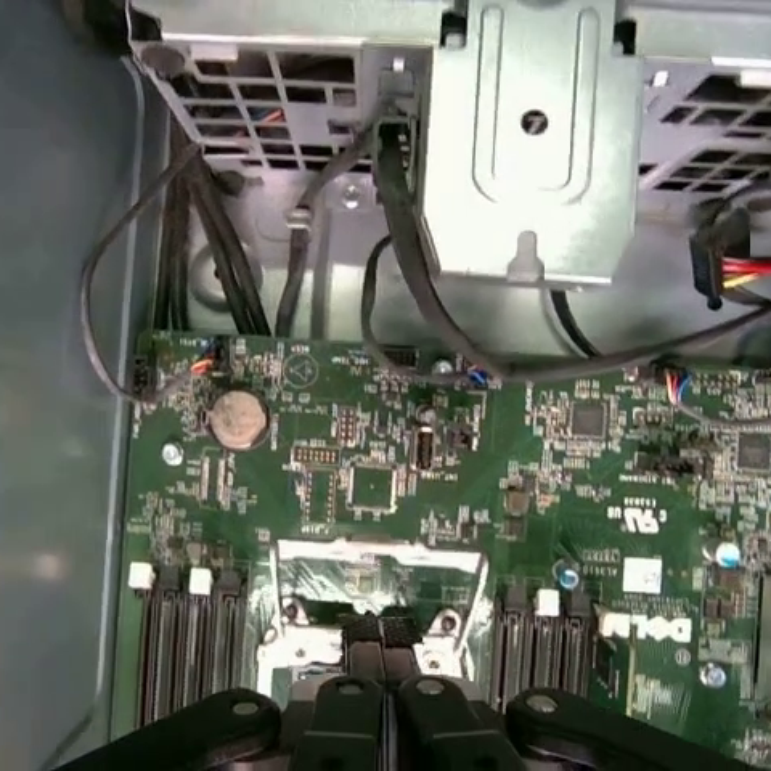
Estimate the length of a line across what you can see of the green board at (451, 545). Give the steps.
Physical size ~ 22.6 cm
Edge pixels: (125, 513), (761, 576)
Size in the image = sqrt((761 - 125)**2 + (576 - 513)**2) = 639 px
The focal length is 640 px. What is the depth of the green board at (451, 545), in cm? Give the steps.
Depth = focal length * physical size / size in the image = 640 * 22.6 / 639 = 22.6 cm
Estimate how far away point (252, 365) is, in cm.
22.8
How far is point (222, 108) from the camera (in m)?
0.188
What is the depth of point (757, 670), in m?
0.219
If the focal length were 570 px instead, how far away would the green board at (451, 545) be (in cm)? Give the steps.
Depth = focal length * physical size / size in the image = 570 * 22.6 / 639 = 20.2 cm
